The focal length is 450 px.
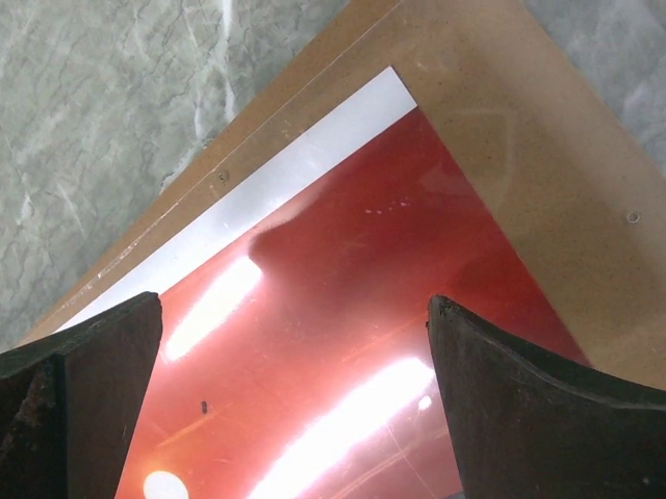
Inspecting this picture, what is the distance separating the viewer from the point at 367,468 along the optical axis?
18.3 cm

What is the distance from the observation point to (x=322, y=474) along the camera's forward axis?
18.9cm

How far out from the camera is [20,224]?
21.6 cm

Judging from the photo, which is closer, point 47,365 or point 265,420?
point 47,365

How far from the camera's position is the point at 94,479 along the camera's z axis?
0.10m

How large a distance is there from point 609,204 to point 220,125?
5.54 inches

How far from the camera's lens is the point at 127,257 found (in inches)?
7.71

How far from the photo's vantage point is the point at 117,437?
0.369ft

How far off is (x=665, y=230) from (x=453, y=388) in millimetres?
85

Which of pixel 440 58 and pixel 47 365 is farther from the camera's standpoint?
pixel 440 58

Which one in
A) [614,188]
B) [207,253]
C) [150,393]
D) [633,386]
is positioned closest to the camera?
[633,386]

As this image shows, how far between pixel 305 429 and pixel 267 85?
5.46 inches

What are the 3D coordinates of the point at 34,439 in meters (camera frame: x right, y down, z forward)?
(-0.055, 0.035, 0.079)

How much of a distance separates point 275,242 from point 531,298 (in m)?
0.09

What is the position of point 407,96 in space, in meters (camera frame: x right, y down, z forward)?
(0.025, -0.051, 0.152)

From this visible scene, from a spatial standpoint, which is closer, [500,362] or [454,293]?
[500,362]

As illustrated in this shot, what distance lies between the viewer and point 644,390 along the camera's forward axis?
0.07 m

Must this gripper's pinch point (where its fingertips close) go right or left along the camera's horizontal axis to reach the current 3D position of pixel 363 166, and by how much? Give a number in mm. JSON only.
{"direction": "right", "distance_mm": 24}

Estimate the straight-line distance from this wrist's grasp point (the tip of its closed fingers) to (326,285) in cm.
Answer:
2.4

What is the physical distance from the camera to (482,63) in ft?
0.48

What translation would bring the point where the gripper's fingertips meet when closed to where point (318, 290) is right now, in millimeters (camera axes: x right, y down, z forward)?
(8, -2, 23)

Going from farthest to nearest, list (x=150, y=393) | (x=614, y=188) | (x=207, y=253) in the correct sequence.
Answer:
(x=150, y=393) → (x=207, y=253) → (x=614, y=188)

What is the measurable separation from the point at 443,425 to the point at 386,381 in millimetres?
27

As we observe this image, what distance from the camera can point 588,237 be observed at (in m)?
0.15

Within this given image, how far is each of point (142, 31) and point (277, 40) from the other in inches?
2.36

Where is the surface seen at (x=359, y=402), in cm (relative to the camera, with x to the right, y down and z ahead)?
(1.0, 6.0, 17.7)

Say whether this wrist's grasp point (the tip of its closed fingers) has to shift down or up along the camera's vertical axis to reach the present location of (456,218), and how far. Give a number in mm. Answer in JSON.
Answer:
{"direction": "up", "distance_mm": 28}
